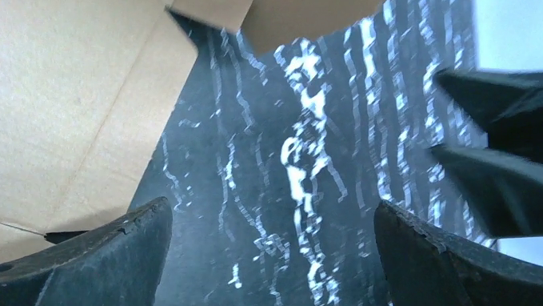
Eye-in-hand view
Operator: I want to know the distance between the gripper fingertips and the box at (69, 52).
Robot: 114 millimeters
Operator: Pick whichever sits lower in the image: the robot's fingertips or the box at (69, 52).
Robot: the robot's fingertips
